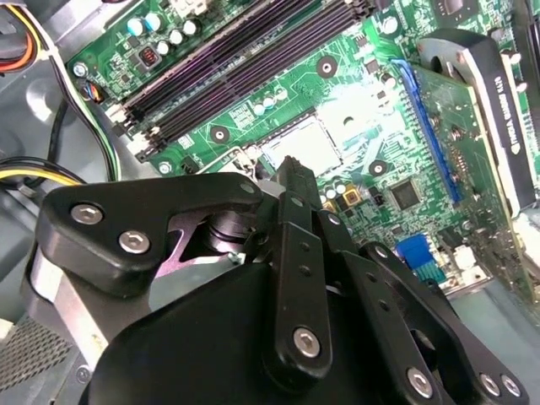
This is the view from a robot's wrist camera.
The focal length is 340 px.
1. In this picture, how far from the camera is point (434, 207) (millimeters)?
Roughly 239 mm.
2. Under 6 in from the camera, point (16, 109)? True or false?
False.
